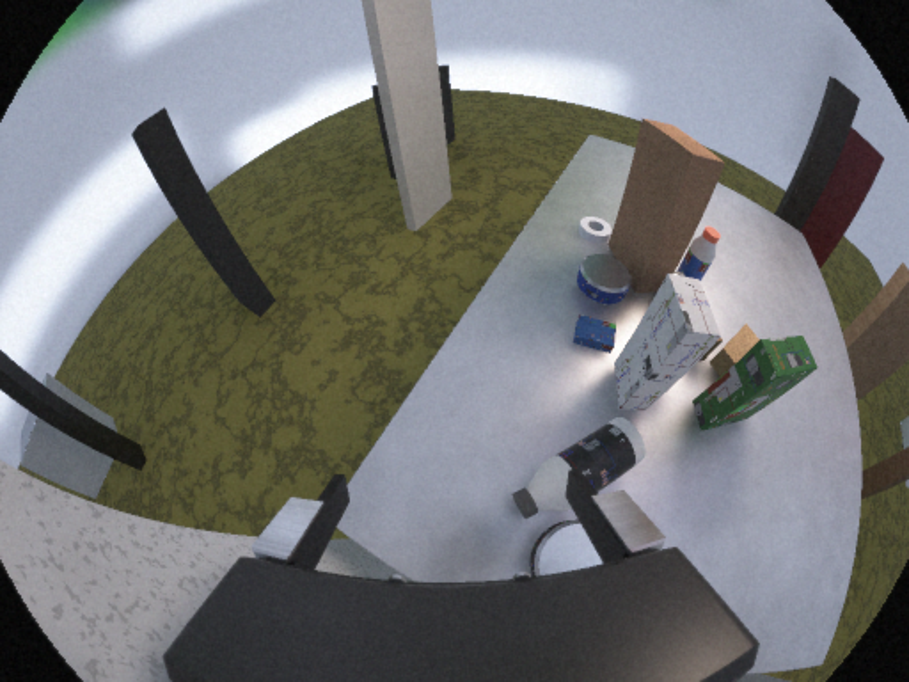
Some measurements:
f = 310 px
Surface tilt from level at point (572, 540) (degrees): 0
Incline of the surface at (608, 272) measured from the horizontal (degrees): 0
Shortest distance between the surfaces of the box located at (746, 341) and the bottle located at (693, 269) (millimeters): 112
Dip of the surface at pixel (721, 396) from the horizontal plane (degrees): 90
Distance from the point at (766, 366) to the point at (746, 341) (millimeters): 184
